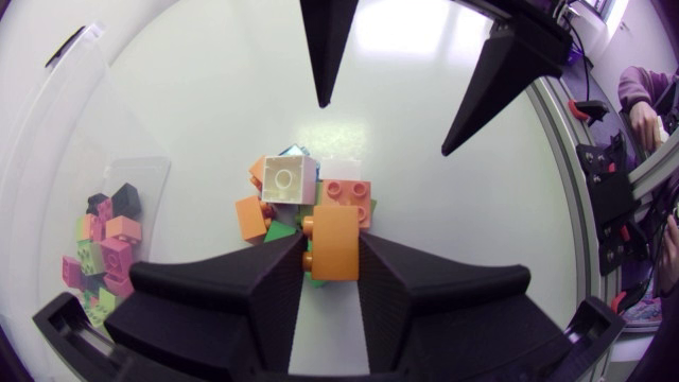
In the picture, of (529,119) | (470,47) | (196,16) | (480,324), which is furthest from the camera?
(196,16)

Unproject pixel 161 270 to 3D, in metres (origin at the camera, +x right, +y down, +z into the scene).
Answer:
(-0.036, 0.021, 0.039)

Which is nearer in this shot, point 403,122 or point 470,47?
point 403,122

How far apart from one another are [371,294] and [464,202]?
0.554ft

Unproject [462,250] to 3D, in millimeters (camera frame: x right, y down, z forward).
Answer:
(114, 67, 177)

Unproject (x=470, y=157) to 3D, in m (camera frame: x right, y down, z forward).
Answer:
(0.144, -0.016, 0.215)

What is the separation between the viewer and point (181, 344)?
27 millimetres

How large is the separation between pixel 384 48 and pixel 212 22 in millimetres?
348

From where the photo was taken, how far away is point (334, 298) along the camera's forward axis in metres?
0.169

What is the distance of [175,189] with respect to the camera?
21.7 centimetres

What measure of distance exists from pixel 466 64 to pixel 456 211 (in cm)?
22.5

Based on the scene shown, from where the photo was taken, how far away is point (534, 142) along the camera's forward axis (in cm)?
21.9

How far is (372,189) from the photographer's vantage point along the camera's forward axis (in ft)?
0.683

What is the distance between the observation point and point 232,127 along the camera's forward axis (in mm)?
246

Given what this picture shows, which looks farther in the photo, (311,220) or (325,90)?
(325,90)

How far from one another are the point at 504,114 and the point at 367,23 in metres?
0.243

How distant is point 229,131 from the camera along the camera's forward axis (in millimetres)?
245

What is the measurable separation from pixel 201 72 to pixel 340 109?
0.224 meters

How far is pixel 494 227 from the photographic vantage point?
0.600ft

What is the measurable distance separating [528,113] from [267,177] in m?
0.338

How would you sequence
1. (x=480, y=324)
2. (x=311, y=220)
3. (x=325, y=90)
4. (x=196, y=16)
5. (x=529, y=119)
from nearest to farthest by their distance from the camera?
(x=480, y=324), (x=311, y=220), (x=325, y=90), (x=529, y=119), (x=196, y=16)

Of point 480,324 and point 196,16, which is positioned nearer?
point 480,324

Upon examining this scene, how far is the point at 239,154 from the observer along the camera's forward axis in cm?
23.1
